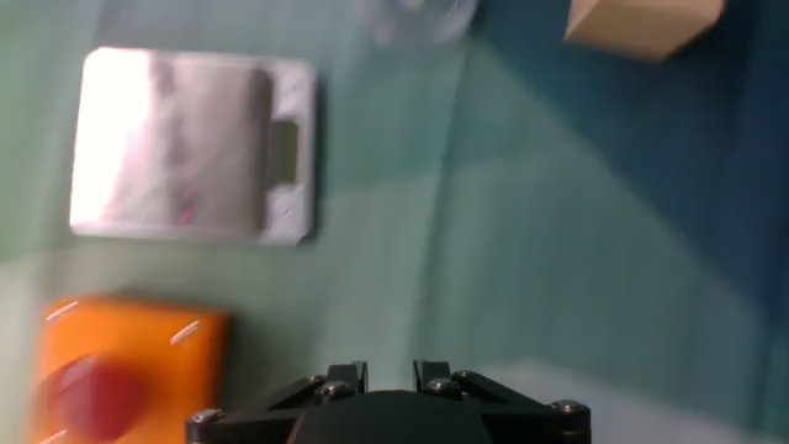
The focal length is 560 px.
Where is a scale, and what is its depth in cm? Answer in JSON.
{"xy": [195, 139], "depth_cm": 31.0}
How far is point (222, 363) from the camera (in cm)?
31.9
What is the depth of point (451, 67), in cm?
33.1
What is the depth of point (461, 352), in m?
0.320
